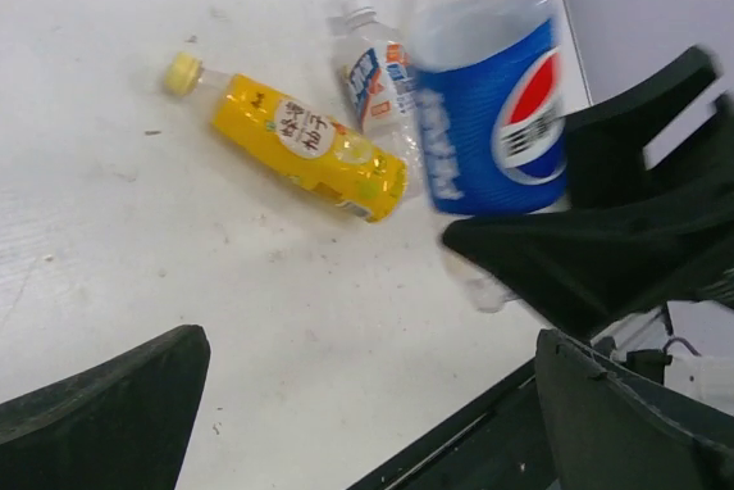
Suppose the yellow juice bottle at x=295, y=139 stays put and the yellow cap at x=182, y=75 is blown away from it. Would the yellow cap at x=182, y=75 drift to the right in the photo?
No
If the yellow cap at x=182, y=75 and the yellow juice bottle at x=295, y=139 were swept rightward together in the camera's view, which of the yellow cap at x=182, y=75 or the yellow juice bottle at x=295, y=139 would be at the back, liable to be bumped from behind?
The yellow cap
